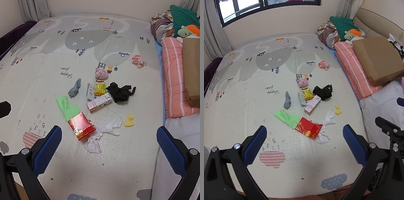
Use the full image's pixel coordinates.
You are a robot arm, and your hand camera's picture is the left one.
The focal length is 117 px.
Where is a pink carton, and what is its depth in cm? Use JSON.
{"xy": [98, 102], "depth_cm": 54.7}
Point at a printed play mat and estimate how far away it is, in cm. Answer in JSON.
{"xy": [24, 86], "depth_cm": 63.9}
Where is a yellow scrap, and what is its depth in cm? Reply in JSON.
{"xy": [129, 120], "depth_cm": 55.2}
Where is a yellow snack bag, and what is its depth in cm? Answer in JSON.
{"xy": [100, 88], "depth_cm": 61.3}
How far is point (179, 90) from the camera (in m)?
0.466
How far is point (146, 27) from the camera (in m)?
1.054
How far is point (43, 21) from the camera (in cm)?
121.7
